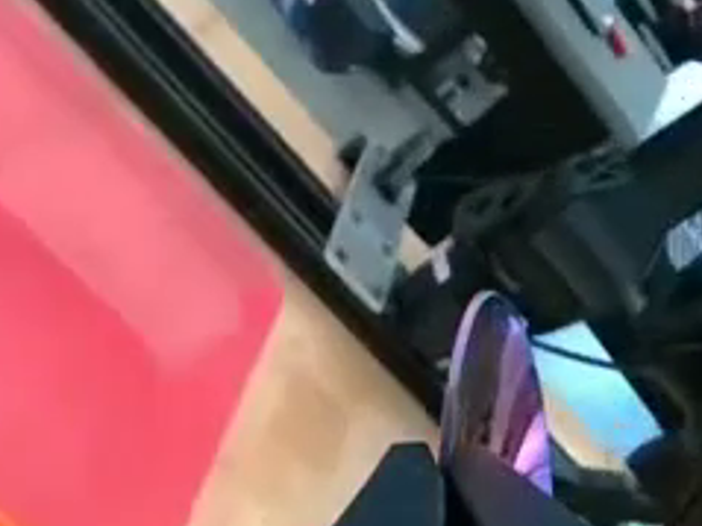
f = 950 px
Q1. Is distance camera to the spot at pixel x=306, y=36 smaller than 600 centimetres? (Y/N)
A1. Y

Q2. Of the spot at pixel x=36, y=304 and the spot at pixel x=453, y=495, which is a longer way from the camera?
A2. The spot at pixel x=36, y=304

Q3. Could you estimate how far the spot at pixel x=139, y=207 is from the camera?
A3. Approx. 39.8 centimetres

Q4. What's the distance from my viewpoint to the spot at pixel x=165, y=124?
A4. Approx. 52.4 centimetres

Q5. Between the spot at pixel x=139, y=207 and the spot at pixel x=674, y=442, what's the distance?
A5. Approx. 23.0 centimetres

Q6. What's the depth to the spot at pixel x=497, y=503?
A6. Approx. 8.6 centimetres

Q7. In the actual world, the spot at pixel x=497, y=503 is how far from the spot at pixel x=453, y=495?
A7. Approx. 0.6 centimetres

